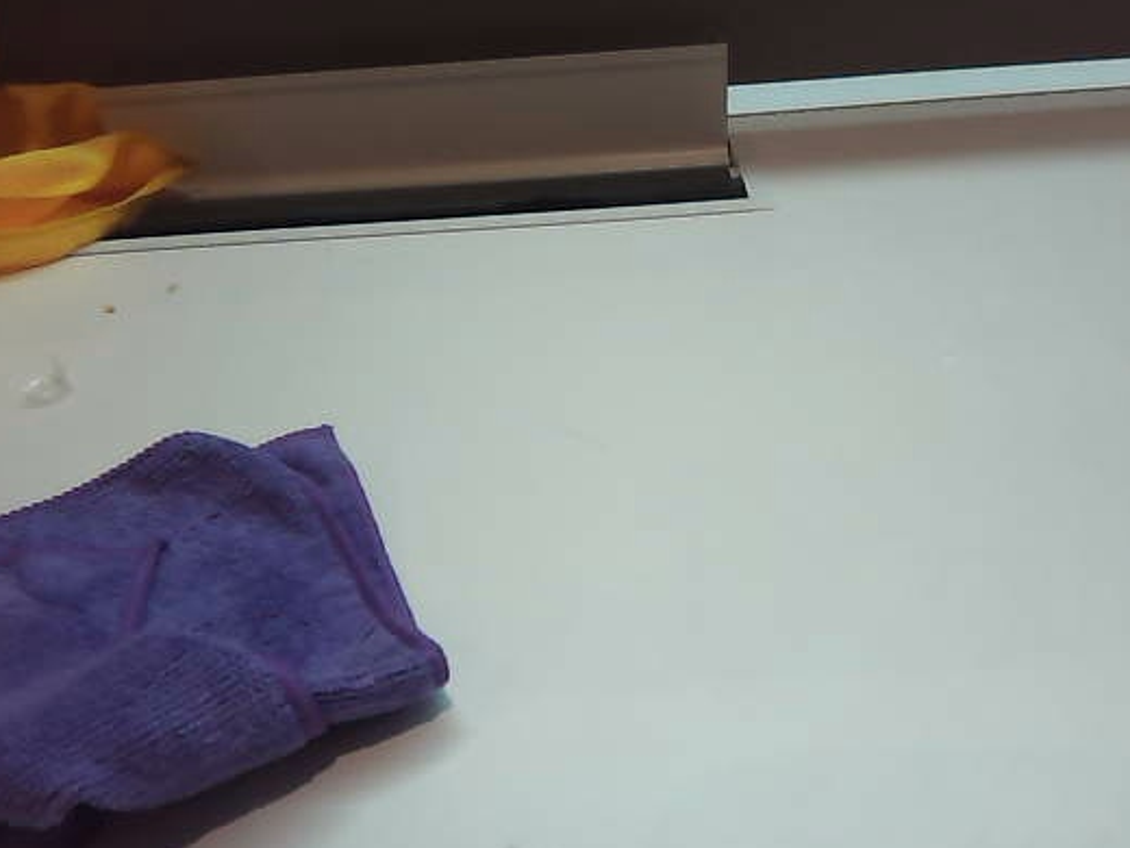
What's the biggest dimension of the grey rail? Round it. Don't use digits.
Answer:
thirty-two centimetres
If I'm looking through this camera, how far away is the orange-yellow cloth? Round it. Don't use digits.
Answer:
fifty-one centimetres
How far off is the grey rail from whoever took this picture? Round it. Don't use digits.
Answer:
fifty-eight centimetres
